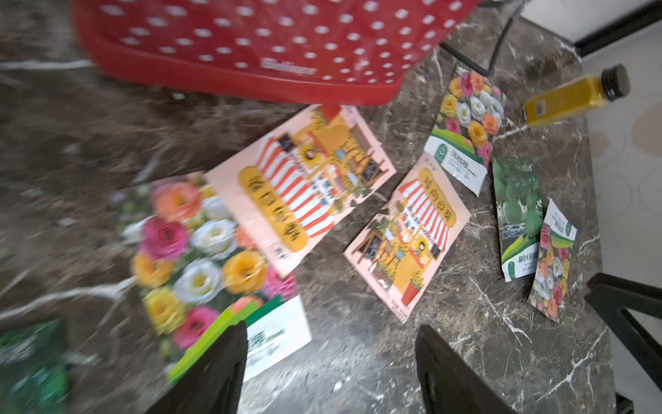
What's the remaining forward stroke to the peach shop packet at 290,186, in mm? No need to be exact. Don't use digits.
one hundred fifty-three millimetres
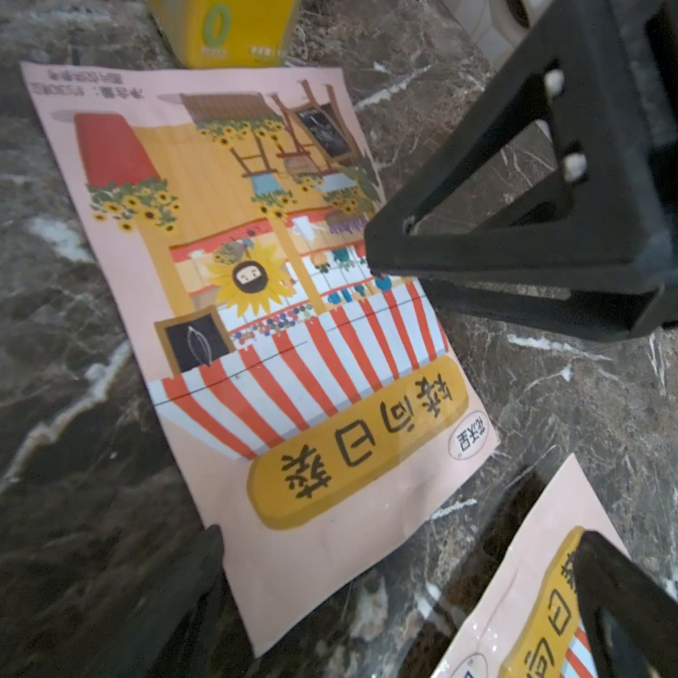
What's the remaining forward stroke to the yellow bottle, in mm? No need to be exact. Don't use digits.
one hundred twelve millimetres
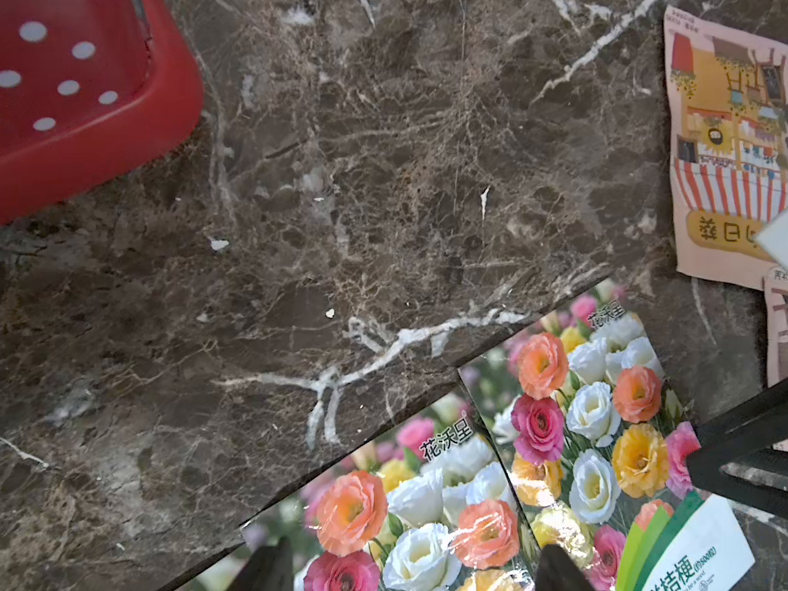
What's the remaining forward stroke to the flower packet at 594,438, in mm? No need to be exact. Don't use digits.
one hundred thirty millimetres
